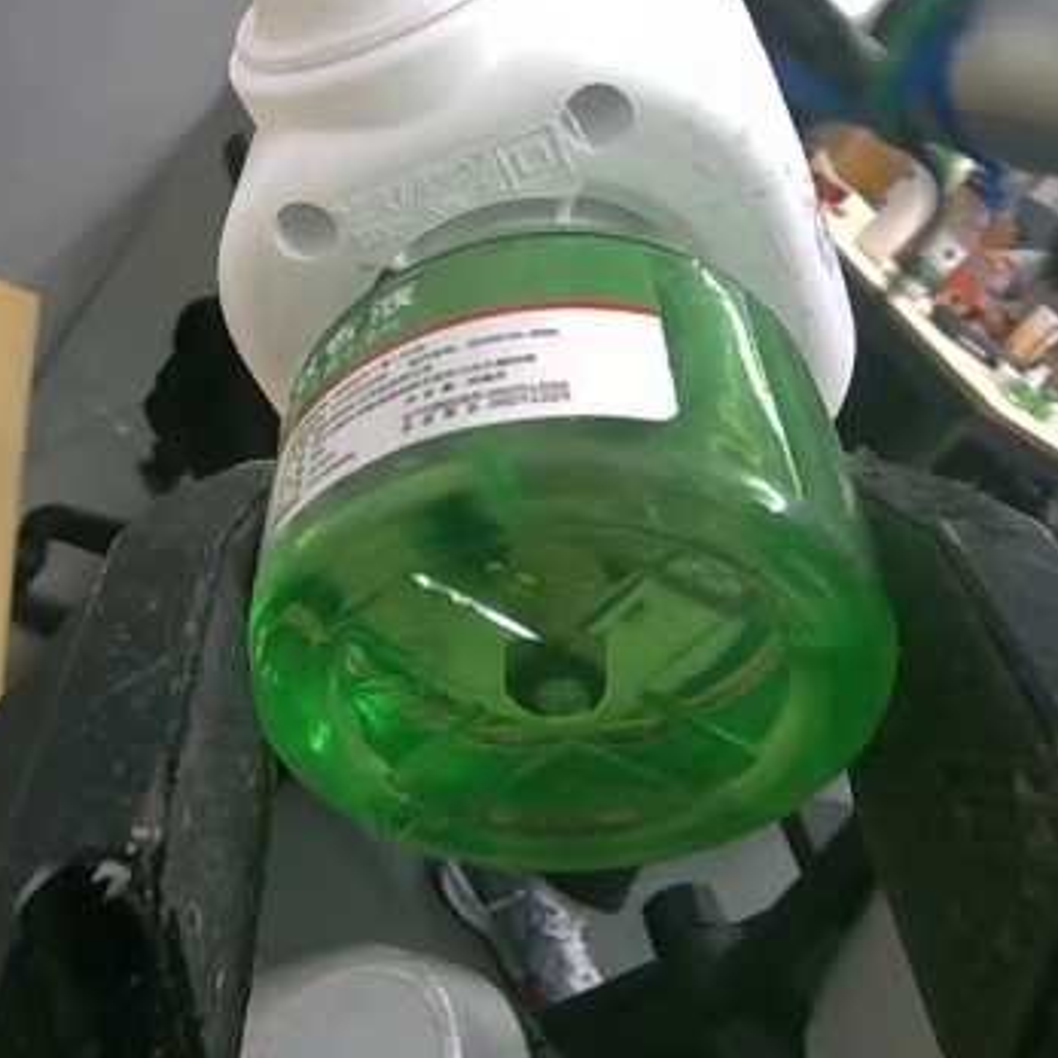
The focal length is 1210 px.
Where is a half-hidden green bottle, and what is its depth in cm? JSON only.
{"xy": [574, 629], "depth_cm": 7.5}
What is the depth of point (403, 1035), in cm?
36.2
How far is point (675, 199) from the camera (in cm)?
9.6
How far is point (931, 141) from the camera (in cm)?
37.5
